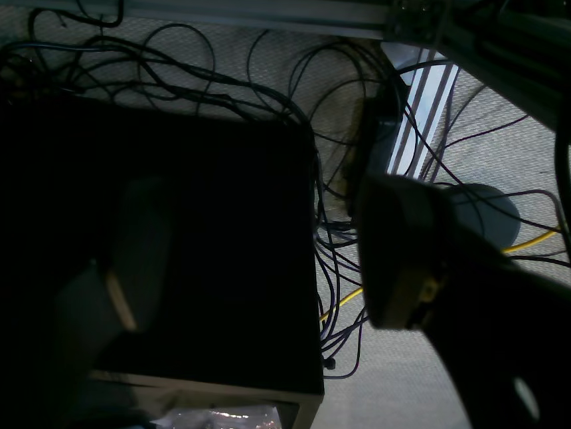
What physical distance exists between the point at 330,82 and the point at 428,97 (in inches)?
6.22

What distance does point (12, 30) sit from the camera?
1.943 feet

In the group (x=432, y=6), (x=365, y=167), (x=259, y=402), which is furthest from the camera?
(x=365, y=167)

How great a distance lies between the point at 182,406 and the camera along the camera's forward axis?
27.4 cm

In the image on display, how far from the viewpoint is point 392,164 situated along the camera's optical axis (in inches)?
25.69

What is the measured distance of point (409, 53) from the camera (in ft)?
1.749

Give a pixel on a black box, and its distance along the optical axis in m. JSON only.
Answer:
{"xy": [214, 245], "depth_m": 0.375}

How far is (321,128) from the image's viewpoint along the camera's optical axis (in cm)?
65.3

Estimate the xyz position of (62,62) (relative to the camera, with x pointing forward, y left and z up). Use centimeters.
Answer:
(61.6, 38.9, 26.4)

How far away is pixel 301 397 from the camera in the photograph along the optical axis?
26.4 centimetres

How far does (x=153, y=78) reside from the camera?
24.49 inches

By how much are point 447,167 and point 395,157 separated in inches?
5.56

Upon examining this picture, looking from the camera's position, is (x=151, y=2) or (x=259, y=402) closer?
(x=259, y=402)

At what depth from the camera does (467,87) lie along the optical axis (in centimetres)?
62.8

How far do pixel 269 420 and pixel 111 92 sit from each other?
0.601 meters

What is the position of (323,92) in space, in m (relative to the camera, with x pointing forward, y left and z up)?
(0.617, -0.063, 0.206)

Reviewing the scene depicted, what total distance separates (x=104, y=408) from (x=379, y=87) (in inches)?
22.36

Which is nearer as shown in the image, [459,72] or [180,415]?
[180,415]
